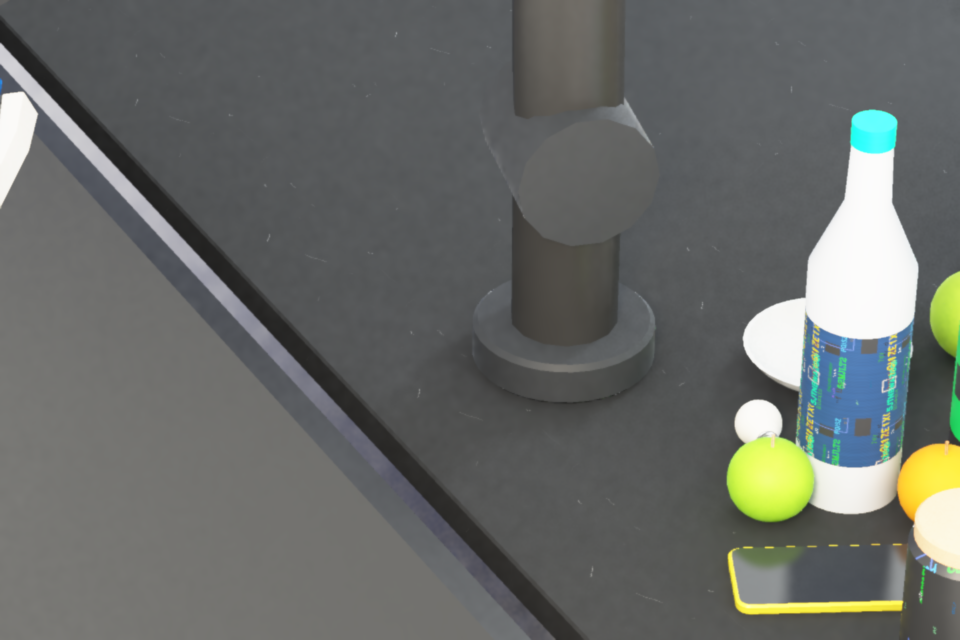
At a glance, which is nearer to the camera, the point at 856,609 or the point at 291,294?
the point at 856,609

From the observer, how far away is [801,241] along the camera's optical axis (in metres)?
2.808

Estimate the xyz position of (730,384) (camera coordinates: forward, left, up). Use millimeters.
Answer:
(2636, -189, -49)

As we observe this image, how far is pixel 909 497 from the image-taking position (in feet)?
8.068

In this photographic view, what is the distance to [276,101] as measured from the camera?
2992mm

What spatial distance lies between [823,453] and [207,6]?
900mm

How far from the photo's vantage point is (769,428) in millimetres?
2543

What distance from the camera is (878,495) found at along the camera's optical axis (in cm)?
249.8

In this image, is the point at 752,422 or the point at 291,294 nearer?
the point at 752,422

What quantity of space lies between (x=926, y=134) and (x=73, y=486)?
77.4 centimetres

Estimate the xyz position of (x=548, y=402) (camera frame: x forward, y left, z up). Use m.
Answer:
(2.614, -0.051, -0.062)

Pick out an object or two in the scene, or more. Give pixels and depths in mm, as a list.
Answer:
- bottle (858, 334): 2416 mm

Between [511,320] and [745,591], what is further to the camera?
[511,320]

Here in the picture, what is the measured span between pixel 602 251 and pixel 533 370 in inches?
4.05

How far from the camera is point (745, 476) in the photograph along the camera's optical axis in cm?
246.2

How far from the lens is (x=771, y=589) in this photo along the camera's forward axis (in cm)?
241.1

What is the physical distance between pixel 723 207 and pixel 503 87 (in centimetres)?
34.4

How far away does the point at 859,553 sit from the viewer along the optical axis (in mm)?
2447
